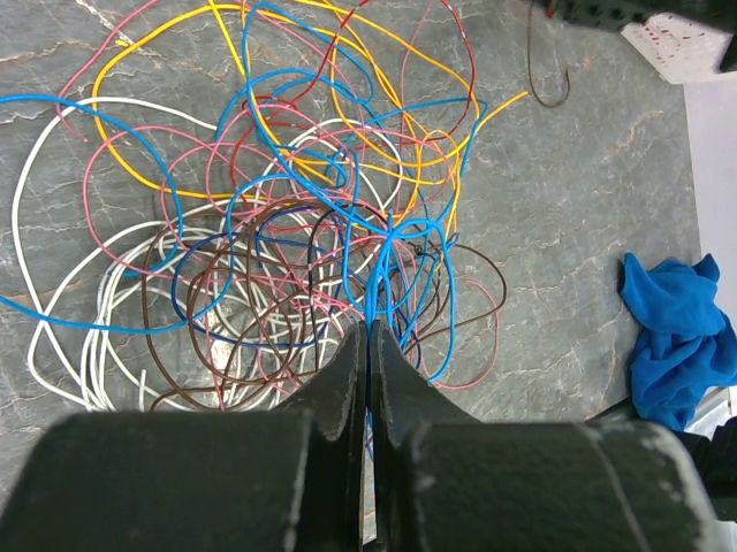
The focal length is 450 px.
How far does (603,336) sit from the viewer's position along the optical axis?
46.9 cm

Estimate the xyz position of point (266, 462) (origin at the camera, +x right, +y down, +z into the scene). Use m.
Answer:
(-0.008, 0.013, 0.032)

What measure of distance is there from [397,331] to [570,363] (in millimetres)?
221

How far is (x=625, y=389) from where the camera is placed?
49.2 centimetres

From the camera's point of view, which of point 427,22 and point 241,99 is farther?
point 427,22

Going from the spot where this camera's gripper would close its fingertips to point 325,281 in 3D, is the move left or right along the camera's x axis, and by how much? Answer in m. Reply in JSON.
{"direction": "left", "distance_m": 0.027}

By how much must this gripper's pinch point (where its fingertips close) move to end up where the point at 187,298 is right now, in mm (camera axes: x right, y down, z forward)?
(-89, -9, 67)

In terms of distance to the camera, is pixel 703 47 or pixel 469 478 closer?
pixel 469 478

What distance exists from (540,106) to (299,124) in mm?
263

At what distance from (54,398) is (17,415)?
1.4 centimetres

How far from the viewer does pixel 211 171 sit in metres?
0.239

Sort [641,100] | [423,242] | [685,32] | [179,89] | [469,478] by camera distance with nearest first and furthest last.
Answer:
[469,478] → [179,89] → [423,242] → [685,32] → [641,100]

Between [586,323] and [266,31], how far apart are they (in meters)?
0.384

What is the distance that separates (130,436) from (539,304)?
0.408 meters

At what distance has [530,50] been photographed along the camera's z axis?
418 millimetres

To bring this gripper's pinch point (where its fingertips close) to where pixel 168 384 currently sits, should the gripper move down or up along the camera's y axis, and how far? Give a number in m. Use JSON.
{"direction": "down", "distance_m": 0.034}

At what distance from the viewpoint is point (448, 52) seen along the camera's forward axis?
0.353 meters

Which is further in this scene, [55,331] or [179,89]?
[179,89]

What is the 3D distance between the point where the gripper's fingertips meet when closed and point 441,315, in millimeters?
192

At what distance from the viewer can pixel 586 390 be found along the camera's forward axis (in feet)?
1.458

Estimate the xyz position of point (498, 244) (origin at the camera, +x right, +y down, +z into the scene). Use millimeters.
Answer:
(102, -28, 375)

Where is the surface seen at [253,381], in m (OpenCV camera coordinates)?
(-0.062, 0.053, 0.229)

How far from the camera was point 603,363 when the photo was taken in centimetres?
46.6

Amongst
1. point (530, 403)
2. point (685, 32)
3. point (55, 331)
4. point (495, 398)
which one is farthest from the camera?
point (685, 32)

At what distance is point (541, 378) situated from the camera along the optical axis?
0.402m

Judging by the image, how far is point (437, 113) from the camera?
342mm

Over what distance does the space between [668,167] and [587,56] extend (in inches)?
8.43
